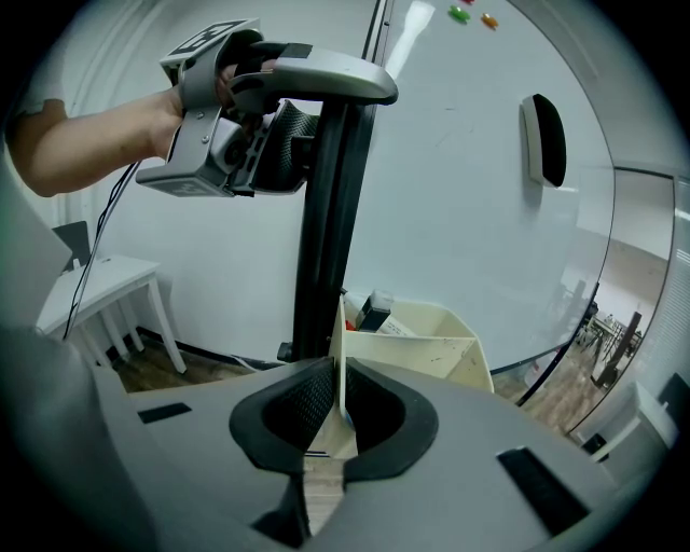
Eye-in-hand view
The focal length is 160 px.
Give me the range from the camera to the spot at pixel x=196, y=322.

about 31.3 in

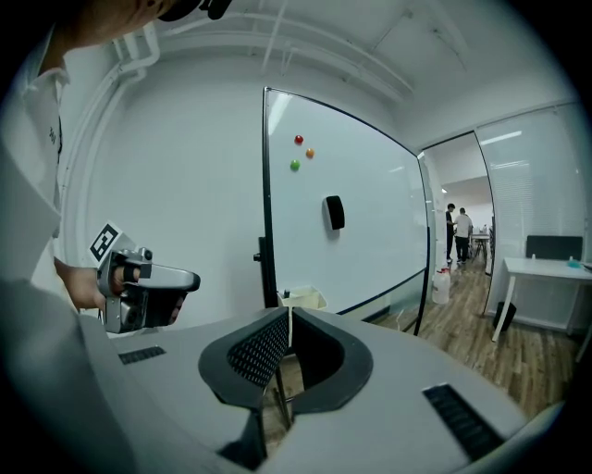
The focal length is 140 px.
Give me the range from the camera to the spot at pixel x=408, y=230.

about 28.0 in

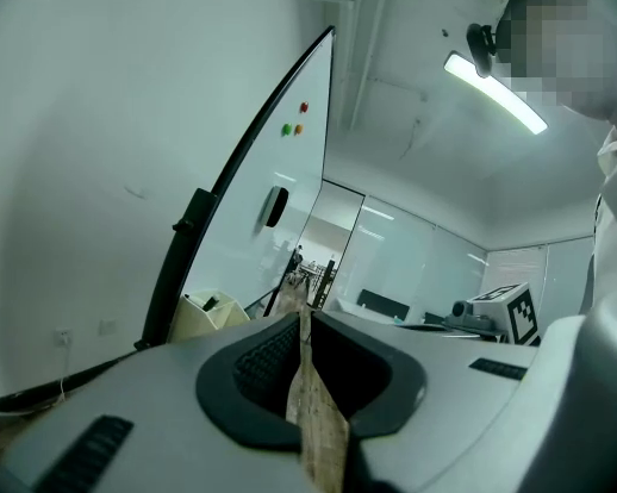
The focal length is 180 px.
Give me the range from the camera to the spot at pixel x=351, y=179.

about 99.9 in

